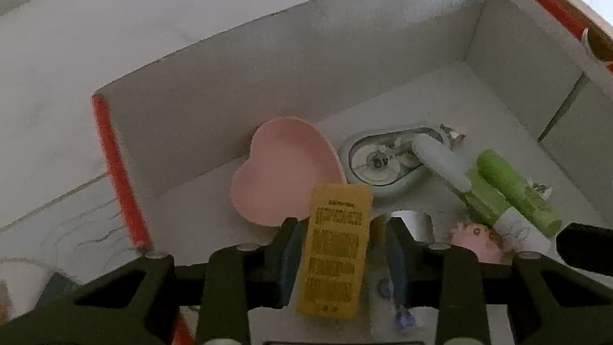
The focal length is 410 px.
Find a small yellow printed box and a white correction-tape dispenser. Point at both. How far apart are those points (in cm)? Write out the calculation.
Small yellow printed box: at (334, 250), depth ≈ 20.0 cm
White correction-tape dispenser: at (387, 162), depth ≈ 26.4 cm
Gap in the image plane ≈ 5.1 cm
Depth gap = 26.4 − 20.0 = 6.4 cm
Total distance = √(gap in the image plane² + depth gap²) = √(5.1² + 6.4²) = 8.2 cm
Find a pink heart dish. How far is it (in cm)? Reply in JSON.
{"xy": [282, 175], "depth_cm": 25.0}
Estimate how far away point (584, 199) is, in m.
0.271
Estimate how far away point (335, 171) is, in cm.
25.0
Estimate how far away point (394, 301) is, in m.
0.222
